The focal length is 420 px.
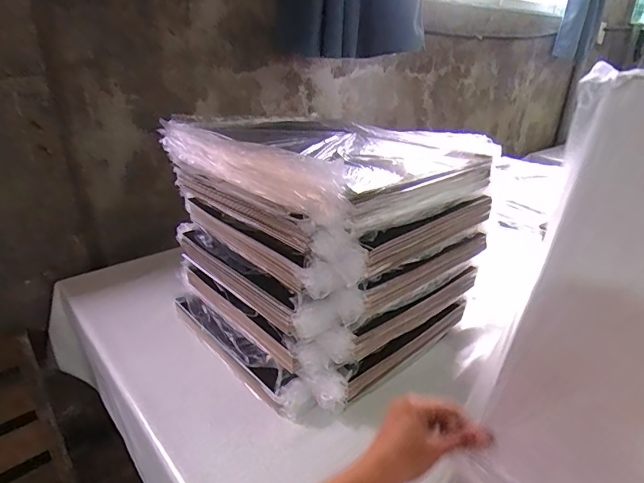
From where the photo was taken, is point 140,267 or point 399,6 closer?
point 140,267

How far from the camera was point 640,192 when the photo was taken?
292 millimetres

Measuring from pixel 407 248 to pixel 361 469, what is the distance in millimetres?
372

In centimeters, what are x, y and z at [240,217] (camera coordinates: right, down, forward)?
(-14.1, -4.2, 72.7)

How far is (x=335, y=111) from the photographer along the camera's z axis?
1582 millimetres

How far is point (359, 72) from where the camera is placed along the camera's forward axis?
61.29 inches

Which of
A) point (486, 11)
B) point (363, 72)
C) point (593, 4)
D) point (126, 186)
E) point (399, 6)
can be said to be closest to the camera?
point (126, 186)

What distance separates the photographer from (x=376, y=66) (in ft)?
5.261

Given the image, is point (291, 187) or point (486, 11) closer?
point (291, 187)

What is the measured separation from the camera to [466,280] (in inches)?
33.82

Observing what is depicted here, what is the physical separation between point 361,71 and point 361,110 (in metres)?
0.163

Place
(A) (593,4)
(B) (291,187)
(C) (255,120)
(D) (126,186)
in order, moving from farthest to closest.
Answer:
1. (A) (593,4)
2. (D) (126,186)
3. (C) (255,120)
4. (B) (291,187)

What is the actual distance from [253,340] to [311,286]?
0.260 metres

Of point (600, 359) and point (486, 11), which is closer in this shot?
point (600, 359)

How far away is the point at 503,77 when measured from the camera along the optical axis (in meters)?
2.183

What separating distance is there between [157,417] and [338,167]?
0.617m

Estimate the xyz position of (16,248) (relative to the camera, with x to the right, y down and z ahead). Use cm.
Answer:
(-71.4, 1.7, 98.7)

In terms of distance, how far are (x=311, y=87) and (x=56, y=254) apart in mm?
935

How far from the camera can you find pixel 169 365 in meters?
0.895

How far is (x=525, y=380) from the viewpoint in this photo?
358mm

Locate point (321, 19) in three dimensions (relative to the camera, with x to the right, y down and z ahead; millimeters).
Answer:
(-3, -668, 1269)

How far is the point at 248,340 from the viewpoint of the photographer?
0.825m

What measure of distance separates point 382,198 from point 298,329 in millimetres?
242
